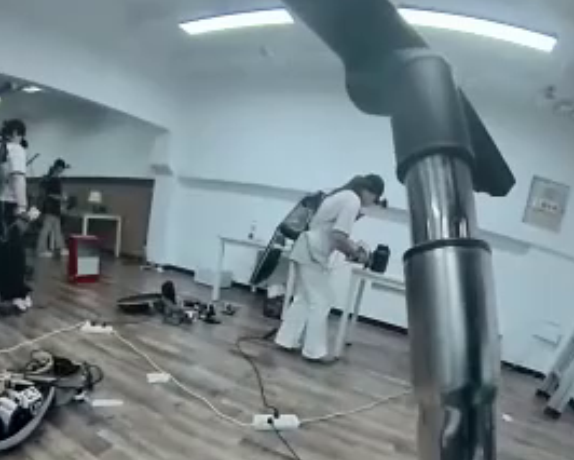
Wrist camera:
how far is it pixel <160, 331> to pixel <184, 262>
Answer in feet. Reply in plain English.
The distance is about 9.1 feet.
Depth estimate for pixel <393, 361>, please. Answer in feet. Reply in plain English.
Roughly 8.6 feet from the viewpoint.
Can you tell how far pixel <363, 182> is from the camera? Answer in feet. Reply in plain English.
It's roughly 7.7 feet from the lens.
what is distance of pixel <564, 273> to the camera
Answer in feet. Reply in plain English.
Maybe 9.7 feet.
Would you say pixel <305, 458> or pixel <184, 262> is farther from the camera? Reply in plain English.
Probably pixel <184, 262>.
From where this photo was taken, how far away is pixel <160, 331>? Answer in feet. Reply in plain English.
Somewhere near 8.0 feet.
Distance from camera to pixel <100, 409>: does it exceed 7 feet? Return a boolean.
False
